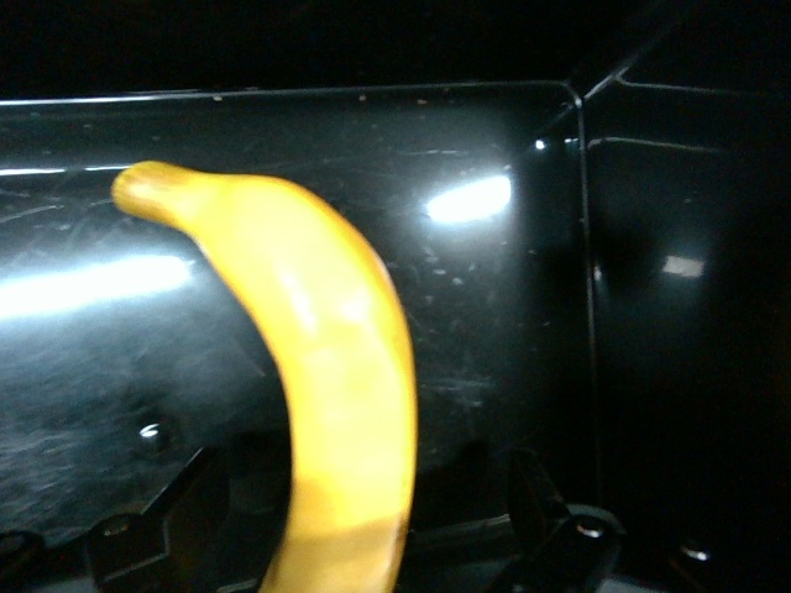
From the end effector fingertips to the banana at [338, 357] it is 7.0 cm.
